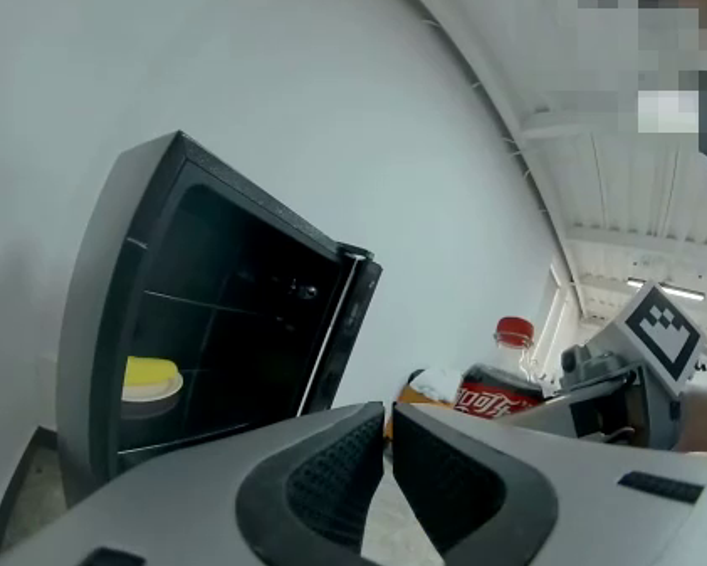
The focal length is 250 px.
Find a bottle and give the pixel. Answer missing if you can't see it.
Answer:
column 502, row 388
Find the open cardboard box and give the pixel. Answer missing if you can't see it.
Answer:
missing
